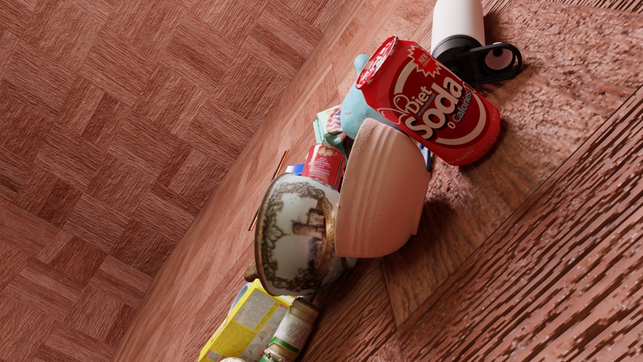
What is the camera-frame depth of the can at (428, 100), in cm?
46.7
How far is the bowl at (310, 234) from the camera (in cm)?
57.4
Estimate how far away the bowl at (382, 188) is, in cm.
48.4
